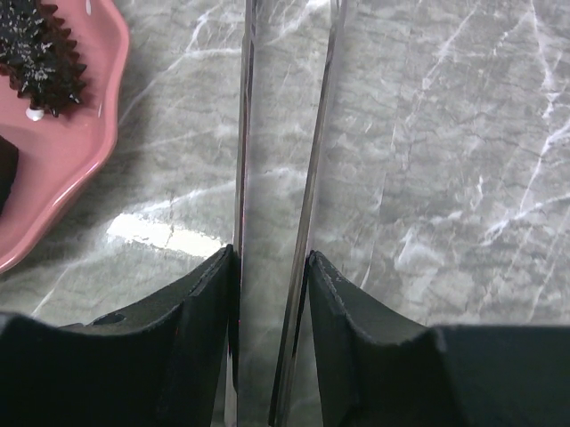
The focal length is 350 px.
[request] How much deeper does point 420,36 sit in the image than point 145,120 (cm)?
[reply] 3.5 centimeters
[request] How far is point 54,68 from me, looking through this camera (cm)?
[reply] 13.3 centimeters
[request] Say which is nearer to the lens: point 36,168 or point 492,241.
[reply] point 36,168
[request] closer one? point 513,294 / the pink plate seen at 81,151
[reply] the pink plate seen at 81,151
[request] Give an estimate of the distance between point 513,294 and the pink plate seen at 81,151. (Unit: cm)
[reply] 21.1 centimeters
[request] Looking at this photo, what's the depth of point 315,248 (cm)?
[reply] 16.1 centimeters
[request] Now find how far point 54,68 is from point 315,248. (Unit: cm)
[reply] 12.9 centimeters
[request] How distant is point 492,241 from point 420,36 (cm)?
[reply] 12.1 centimeters
